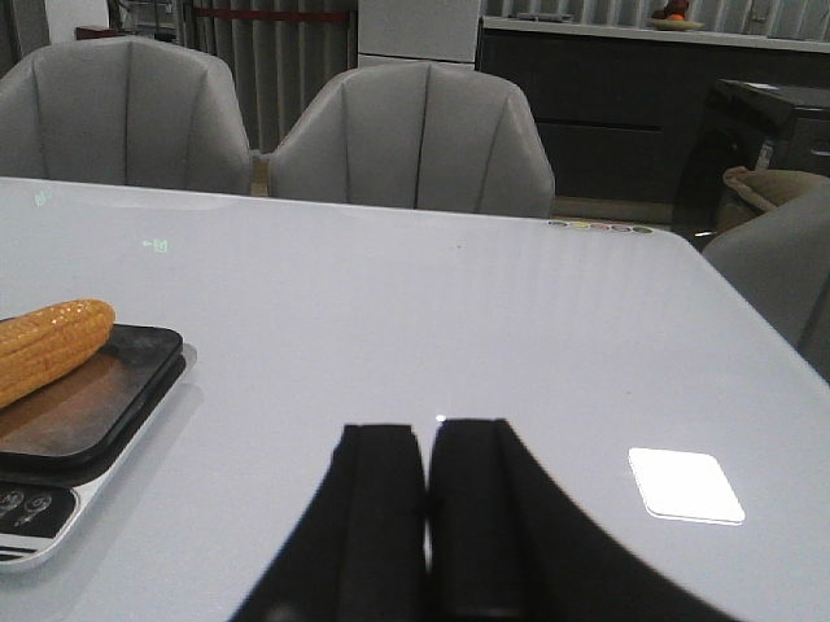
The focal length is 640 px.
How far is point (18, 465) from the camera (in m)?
0.333
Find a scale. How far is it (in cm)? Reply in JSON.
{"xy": [70, 433], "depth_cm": 34.7}
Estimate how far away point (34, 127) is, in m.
1.103
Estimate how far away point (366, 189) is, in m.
1.152
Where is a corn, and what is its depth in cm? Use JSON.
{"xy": [47, 342], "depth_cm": 37.3}
